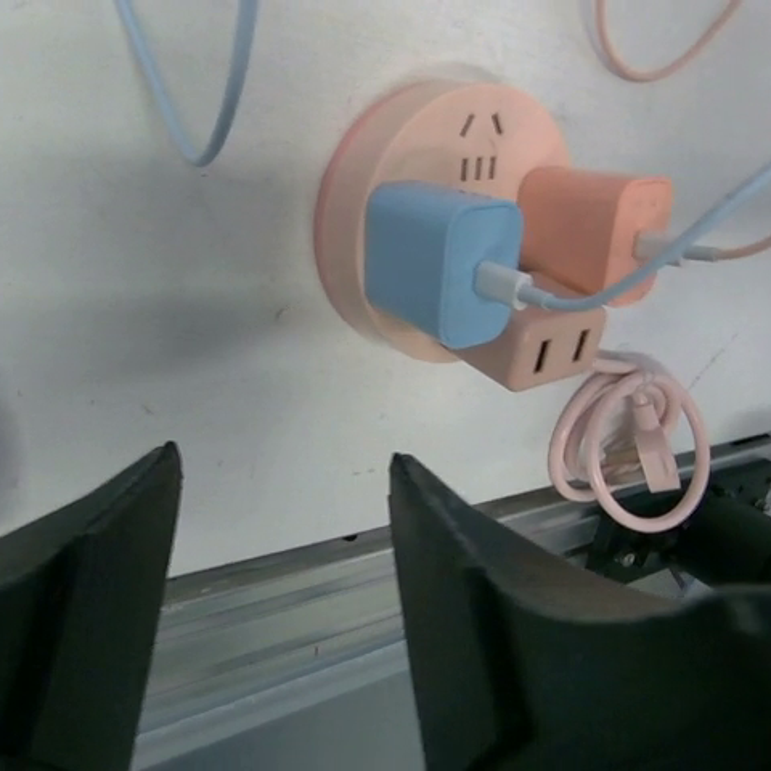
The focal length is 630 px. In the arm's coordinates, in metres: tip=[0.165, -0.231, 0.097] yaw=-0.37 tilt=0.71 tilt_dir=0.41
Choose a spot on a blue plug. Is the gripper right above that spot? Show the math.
Blue plug: at (439, 265)
Going straight down, the gripper lands at: (162, 353)
Error right in the picture ≈ 0.061 m
Error up in the picture ≈ 0.037 m
Picture right, in the arm's axes = (cos(yaw), sin(yaw)) = (cos(-0.37), sin(-0.37)) = (0.932, -0.362)
Picture up, in the arm's axes = (-sin(yaw), cos(yaw)) = (0.362, 0.932)
Move = error right × picture right + error up × picture up = 0.061 × (0.932, -0.362) + 0.037 × (0.362, 0.932) = (0.070, 0.012) m
Goal = tip + move = (0.165, -0.231) + (0.070, 0.012) = (0.235, -0.219) m
Distance to move = √(0.070² + 0.012²) = 0.071 m
Lined up (within 0.02 m)? 0.071 ≥ 0.02, so no
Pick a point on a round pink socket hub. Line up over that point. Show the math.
Round pink socket hub: at (431, 145)
Going straight down, the gripper lands at: (162, 353)
Error right in the picture ≈ 0.086 m
Error up in the picture ≈ 0.068 m
Picture right, in the arm's axes = (cos(yaw), sin(yaw)) = (cos(-0.37), sin(-0.37)) = (0.932, -0.362)
Picture up, in the arm's axes = (-sin(yaw), cos(yaw)) = (0.362, 0.932)
Move = error right × picture right + error up × picture up = 0.086 × (0.932, -0.362) + 0.068 × (0.362, 0.932) = (0.105, 0.032) m
Goal = tip + move = (0.165, -0.231) + (0.105, 0.032) = (0.270, -0.199) m
Distance to move = √(0.105² + 0.032²) = 0.110 m
Already lined up (within 0.02 m)? 0.110 ≥ 0.02, so no
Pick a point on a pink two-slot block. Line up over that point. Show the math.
Pink two-slot block: at (548, 347)
Going straight down, the gripper lands at: (162, 353)
Error right in the picture ≈ 0.102 m
Error up in the picture ≈ 0.008 m
Picture right, in the arm's axes = (cos(yaw), sin(yaw)) = (cos(-0.37), sin(-0.37)) = (0.932, -0.362)
Picture up, in the arm's axes = (-sin(yaw), cos(yaw)) = (0.362, 0.932)
Move = error right × picture right + error up × picture up = 0.102 × (0.932, -0.362) + 0.008 × (0.362, 0.932) = (0.098, -0.029) m
Goal = tip + move = (0.165, -0.231) + (0.098, -0.029) = (0.263, -0.260) m
Distance to move = √(0.098² + (-0.029)²) = 0.102 m
Already lined up (within 0.02 m)? 0.102 ≥ 0.02, so no
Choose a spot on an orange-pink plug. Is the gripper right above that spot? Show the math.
Orange-pink plug: at (598, 216)
Going straight down, the gripper lands at: (162, 353)
Error right in the picture ≈ 0.125 m
Error up in the picture ≈ 0.048 m
Picture right, in the arm's axes = (cos(yaw), sin(yaw)) = (cos(-0.37), sin(-0.37)) = (0.932, -0.362)
Picture up, in the arm's axes = (-sin(yaw), cos(yaw)) = (0.362, 0.932)
Move = error right × picture right + error up × picture up = 0.125 × (0.932, -0.362) + 0.048 × (0.362, 0.932) = (0.134, -0.001) m
Goal = tip + move = (0.165, -0.231) + (0.134, -0.001) = (0.299, -0.232) m
Distance to move = √(0.134² + (-0.001)²) = 0.134 m
Lined up (within 0.02 m)? 0.134 ≥ 0.02, so no
